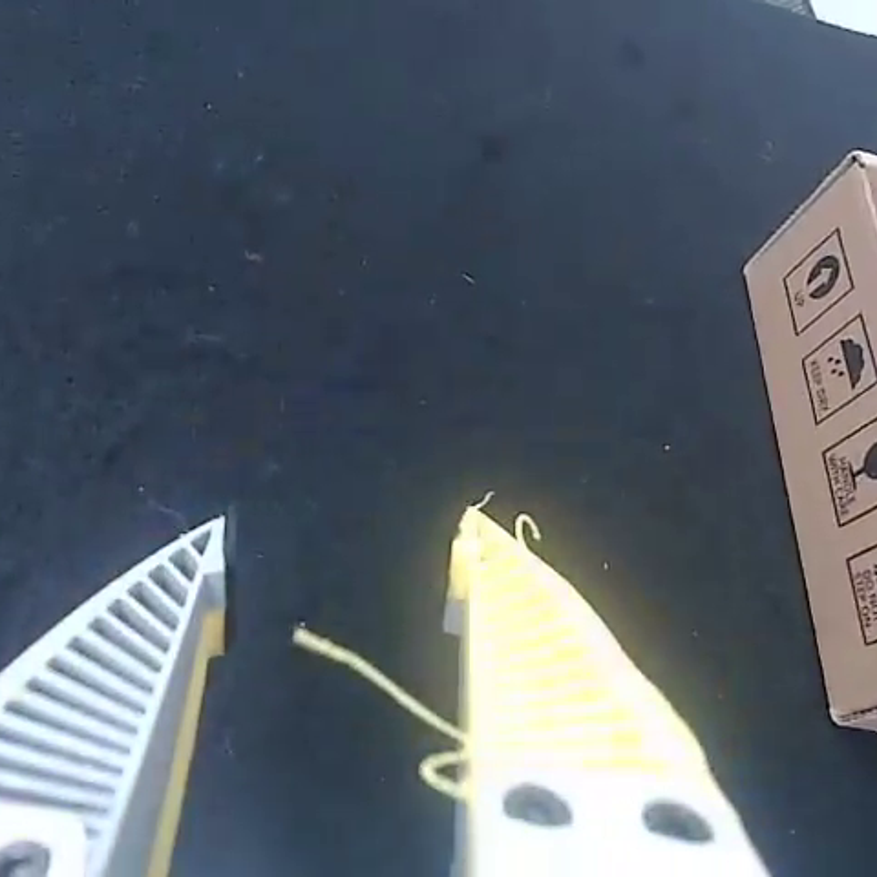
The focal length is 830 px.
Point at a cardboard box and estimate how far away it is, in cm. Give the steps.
Position in the image: (843, 282)
Edge pixels: (839, 167), (839, 722)
Apparent size = 722 − 167 = 555 px
True size ≈ 15.7 cm
Distance = focal length × true size ÷ apparent size = 830 × 15.7 ÷ 555 = 23.5 cm
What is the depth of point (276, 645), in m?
0.188
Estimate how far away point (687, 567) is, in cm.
22.2
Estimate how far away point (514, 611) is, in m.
0.110
